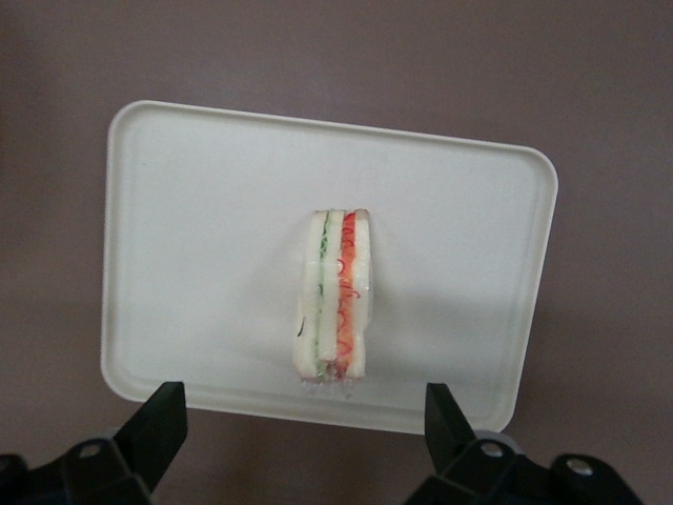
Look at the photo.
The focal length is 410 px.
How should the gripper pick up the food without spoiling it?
Grip it gently from both sides with light force, so the soft bread isn't crushed and the filling isn't squeezed out.

The tray at 200,242 and point 384,319: distance, in cm? Digits only.
17.3

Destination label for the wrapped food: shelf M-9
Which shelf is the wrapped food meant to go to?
Shelf M-9

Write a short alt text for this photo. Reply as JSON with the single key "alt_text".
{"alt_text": "A wrapped sandwich with red and green fillings on a white tray, with two black gripper fingers at the bottom edge."}

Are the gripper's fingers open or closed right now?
The gripper's fingers are open, with a wide gap between them.

What depth would a depth sensor at the camera report for the tray at 200,242, in cm? Digits only.
35.0

Camera-to-point 331,253 range, in cm? Digits only.
29.7

